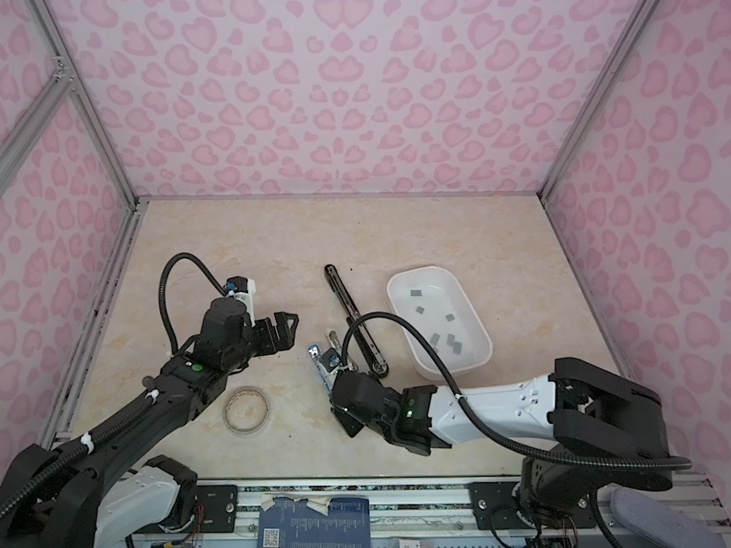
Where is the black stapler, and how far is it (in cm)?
(331, 273), 103.9 cm
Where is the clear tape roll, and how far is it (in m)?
(246, 410), 0.860 m
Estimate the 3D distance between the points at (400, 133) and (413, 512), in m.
0.83
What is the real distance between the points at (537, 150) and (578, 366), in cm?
82.7
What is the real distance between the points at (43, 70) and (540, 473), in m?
1.15
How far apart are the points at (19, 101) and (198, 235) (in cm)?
49.0
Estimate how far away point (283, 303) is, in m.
1.03
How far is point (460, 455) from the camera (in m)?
0.81
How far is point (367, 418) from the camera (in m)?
0.65
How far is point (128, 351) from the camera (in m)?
0.95
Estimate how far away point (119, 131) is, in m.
1.09
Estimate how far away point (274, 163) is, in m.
1.19
